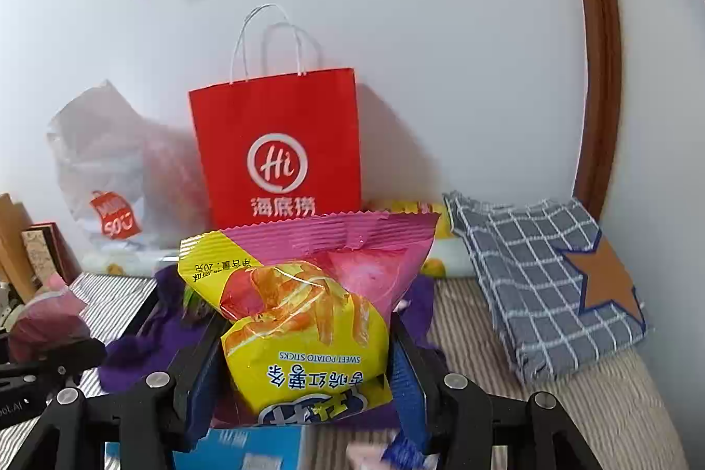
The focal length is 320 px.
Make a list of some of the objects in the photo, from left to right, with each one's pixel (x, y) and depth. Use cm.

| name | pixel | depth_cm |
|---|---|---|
| purple cloth | [129, 359] | 30.4 |
| white plastic bag | [130, 180] | 42.0 |
| red paper bag | [284, 146] | 41.3 |
| pink snack packet | [376, 256] | 10.8 |
| gray checkered cloth | [532, 294] | 31.5 |

